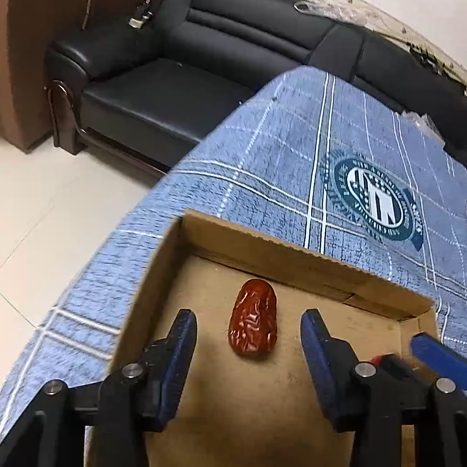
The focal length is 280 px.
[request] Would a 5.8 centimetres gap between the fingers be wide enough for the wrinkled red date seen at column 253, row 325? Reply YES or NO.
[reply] YES
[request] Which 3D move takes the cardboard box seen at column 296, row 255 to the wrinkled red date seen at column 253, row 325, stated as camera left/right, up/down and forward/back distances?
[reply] 2.6 centimetres left; 3.5 centimetres down; 2.5 centimetres back
